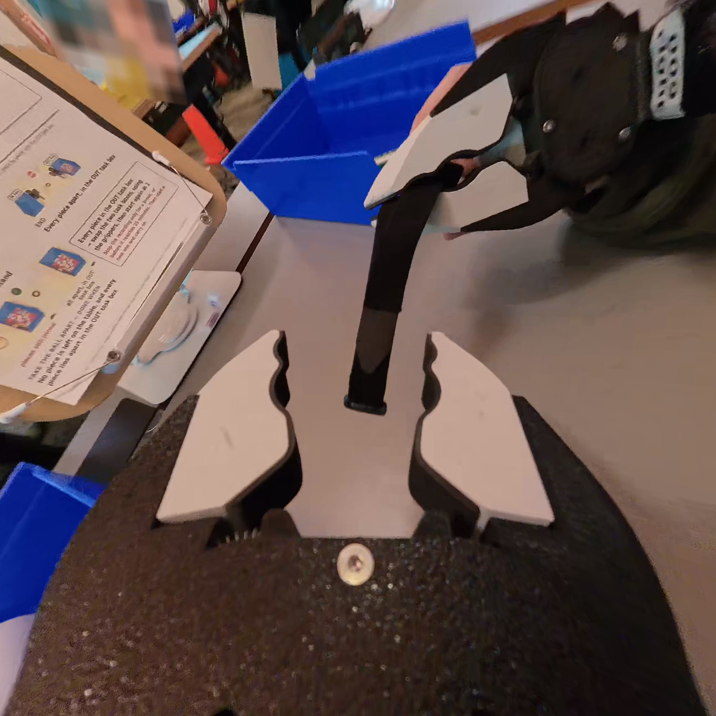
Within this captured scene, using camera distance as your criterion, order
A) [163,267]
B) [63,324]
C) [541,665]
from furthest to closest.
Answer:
[163,267], [63,324], [541,665]

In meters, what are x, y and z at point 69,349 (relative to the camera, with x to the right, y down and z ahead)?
(-0.271, -0.008, 0.283)

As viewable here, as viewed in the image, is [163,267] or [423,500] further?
[163,267]

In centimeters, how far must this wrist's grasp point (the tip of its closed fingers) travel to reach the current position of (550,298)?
19.8

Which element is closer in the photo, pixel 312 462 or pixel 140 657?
pixel 140 657

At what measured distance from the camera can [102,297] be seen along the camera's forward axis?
30.3 centimetres

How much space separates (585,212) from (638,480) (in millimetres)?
196

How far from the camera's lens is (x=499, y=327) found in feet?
0.849

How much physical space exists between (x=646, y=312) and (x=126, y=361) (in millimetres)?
460

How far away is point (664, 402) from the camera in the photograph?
0.190 meters

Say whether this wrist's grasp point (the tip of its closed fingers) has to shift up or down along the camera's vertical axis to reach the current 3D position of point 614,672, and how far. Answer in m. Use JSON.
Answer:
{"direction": "down", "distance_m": 0.051}

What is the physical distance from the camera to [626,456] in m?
0.186

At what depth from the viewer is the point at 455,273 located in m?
0.305

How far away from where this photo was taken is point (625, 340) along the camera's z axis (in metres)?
0.215

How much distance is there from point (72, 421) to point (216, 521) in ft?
7.107

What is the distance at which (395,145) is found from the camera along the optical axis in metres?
0.458

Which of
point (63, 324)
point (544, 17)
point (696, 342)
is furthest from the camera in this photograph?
point (544, 17)

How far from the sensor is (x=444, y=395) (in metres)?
0.089

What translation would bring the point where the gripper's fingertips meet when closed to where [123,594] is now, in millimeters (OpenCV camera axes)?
(-38, 49, -94)

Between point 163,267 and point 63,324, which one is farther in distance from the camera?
point 163,267

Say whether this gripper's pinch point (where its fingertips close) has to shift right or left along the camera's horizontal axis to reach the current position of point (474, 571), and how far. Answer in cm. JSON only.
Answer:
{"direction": "right", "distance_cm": 1.9}

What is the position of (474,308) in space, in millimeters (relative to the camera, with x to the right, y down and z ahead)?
(107, -46, 277)

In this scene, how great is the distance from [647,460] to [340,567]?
22.3cm

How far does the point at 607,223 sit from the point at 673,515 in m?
0.206

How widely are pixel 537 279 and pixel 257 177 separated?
15.11 inches

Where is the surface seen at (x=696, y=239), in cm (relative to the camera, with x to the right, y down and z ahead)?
(25.5, -8.9, 22.7)

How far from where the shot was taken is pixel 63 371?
277 millimetres
